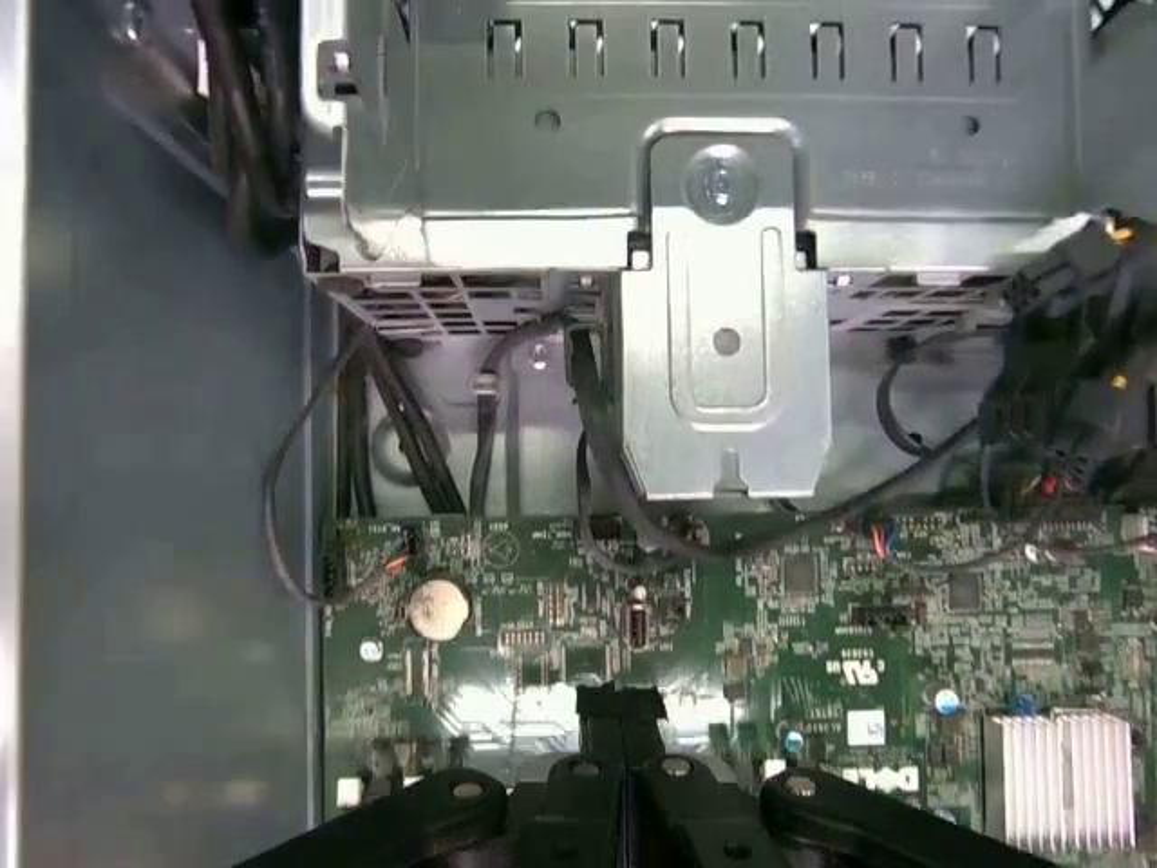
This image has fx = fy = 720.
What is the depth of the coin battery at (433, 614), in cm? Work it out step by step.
Physical span ≈ 2.1 cm
Edge pixels: (416, 632), (460, 588)
Span in pixels = sqrt((460 - 416)^2 + (632 - 588)^2) = 62 px
Distance from the camera = focal length * physical span / span in pixels = 720 * 2.1 / 62 = 24.4 cm
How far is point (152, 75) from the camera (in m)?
0.140
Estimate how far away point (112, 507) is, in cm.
12.7
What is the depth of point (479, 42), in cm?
16.5
